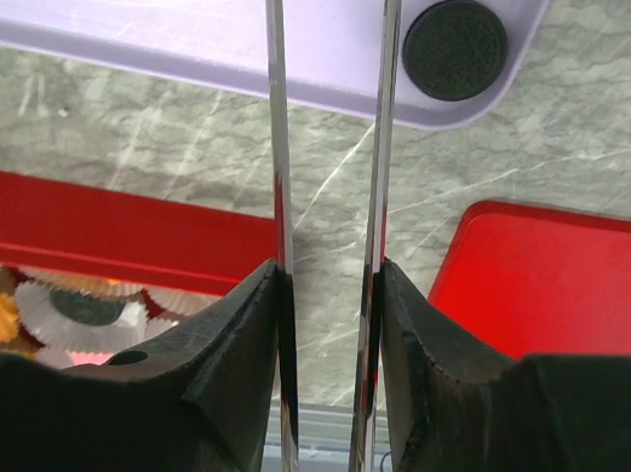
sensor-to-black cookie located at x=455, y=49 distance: 20.4cm.
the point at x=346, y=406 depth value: 43.1cm.
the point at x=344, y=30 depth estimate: 21.5cm.
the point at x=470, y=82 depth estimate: 21.4cm.
